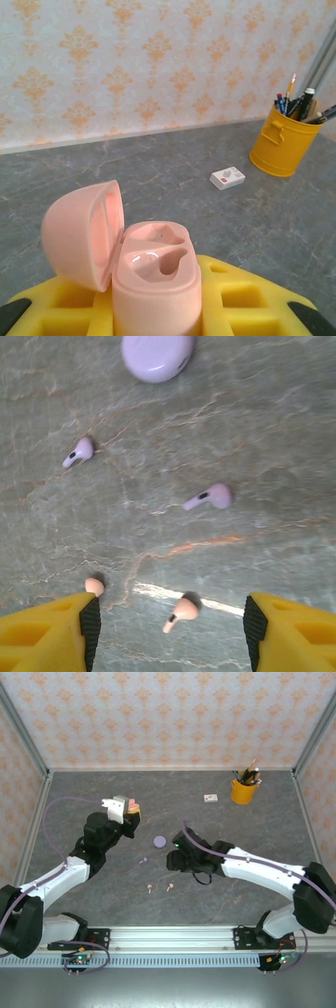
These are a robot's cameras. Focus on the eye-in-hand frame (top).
Input: Please work out how wide the small white box located at [227, 178] is.
Output: Somewhere near 3.3 centimeters.
Input: Roughly how far is the pale pink charging case located at [156, 276] from the small white box located at [227, 178] in the actual scene?
Output: Roughly 41.5 centimeters in a straight line.
Input: between the pale pink charging case located at [156, 276] and the small white box located at [227, 178] which is further from camera
Output: The small white box is further.
